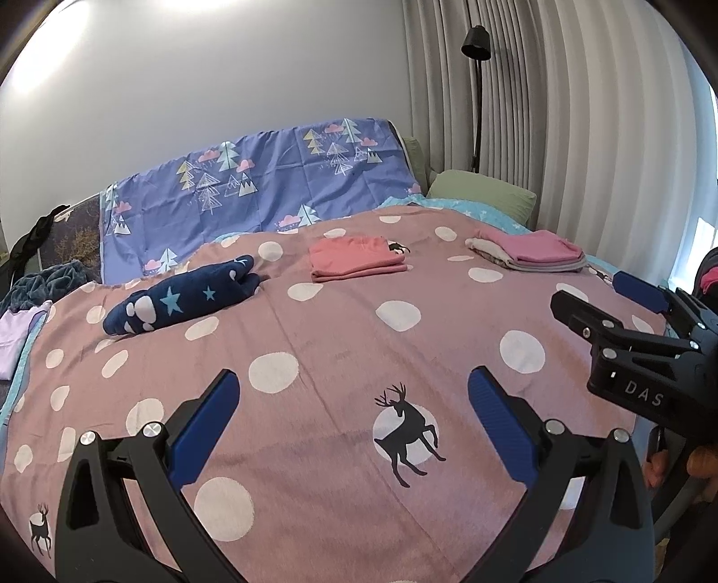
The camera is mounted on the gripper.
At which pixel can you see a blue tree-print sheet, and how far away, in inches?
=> (265, 189), 41.1 inches
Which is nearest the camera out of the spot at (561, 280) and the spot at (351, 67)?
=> spot at (561, 280)
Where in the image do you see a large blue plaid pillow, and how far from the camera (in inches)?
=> Not in the image.
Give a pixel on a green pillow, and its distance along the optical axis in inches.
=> (483, 195), 39.4 inches
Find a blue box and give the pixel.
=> Not visible.
